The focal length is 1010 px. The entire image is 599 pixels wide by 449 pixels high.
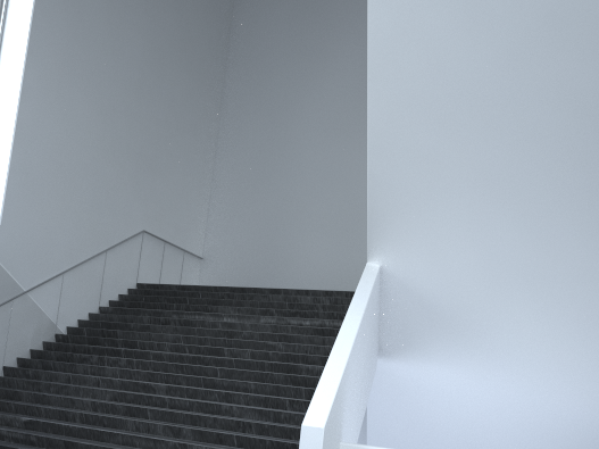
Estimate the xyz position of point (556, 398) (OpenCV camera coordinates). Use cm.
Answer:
(377, 256, 1494)

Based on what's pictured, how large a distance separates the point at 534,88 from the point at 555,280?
2.96 meters

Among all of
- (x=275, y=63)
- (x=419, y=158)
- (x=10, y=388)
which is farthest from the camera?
(x=275, y=63)

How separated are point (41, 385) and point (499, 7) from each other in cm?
860

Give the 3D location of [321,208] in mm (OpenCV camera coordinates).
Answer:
(472, -349, 22492)

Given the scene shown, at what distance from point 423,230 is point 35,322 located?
6.93 metres

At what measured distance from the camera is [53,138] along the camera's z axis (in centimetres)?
1721

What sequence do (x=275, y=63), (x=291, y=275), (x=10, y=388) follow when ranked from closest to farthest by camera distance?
(x=10, y=388), (x=291, y=275), (x=275, y=63)

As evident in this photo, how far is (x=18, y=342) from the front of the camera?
53.9 ft

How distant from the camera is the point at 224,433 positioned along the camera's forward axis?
478 inches

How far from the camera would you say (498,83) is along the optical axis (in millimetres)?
11898

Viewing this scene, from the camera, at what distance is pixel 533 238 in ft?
43.1

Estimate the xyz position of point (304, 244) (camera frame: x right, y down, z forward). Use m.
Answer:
(0.10, 0.46, 22.53)

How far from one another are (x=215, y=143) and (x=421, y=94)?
12222 mm

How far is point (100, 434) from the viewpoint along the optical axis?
12.7 m

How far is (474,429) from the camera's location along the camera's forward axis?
1676 cm

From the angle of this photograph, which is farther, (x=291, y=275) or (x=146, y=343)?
(x=291, y=275)

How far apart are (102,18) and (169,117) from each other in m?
3.56

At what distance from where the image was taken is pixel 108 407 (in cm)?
1372

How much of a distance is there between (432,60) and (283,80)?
38.7 feet

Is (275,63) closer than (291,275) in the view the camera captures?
No

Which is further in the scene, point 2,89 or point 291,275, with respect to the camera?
point 291,275

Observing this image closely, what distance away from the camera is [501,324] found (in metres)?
14.6
